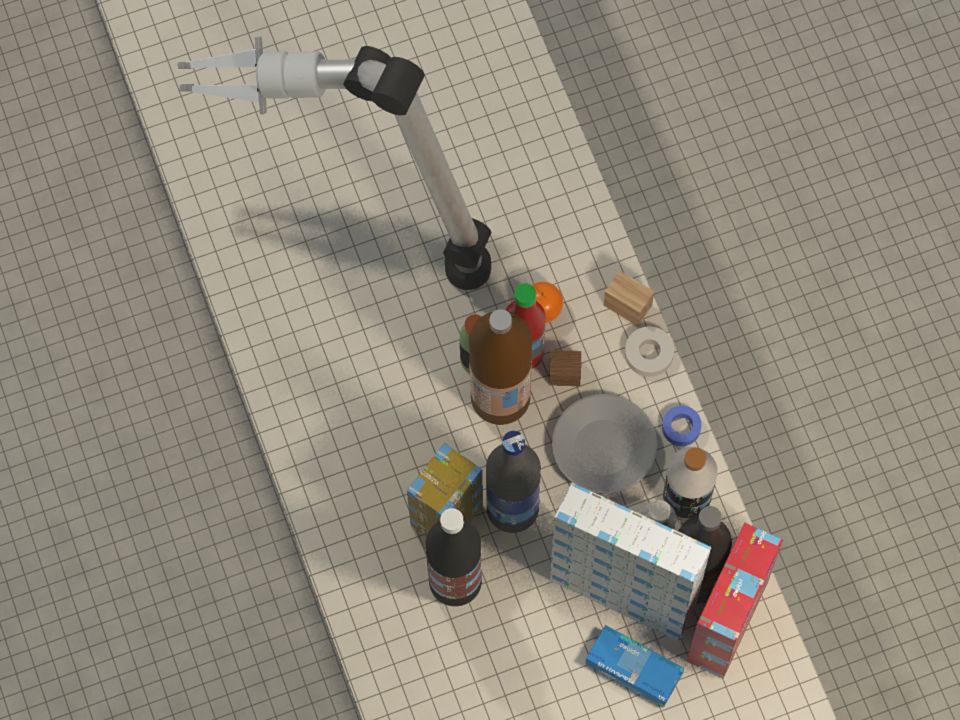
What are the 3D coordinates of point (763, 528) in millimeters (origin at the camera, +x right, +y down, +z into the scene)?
(478, 284, 4498)

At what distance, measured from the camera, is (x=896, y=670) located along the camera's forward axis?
4.411 metres

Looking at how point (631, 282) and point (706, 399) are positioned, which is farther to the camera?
point (706, 399)

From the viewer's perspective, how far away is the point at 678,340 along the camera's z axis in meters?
4.617

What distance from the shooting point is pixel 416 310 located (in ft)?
12.983

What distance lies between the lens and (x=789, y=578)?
446.7cm

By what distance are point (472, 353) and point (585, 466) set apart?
0.965 feet

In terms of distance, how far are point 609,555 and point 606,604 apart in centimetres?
24.1

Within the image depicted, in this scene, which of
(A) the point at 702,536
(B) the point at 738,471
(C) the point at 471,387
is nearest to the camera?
(A) the point at 702,536

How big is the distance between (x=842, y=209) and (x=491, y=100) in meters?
0.890

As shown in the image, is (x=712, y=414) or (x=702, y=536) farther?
(x=712, y=414)

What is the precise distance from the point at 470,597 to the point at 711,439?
42.7 cm

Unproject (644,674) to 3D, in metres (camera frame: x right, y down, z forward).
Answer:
(0.230, 0.440, 3.728)

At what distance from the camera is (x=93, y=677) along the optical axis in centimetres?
441.7

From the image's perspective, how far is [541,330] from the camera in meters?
3.801

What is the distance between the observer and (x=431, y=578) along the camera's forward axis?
3725 millimetres

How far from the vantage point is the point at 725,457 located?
4542 millimetres
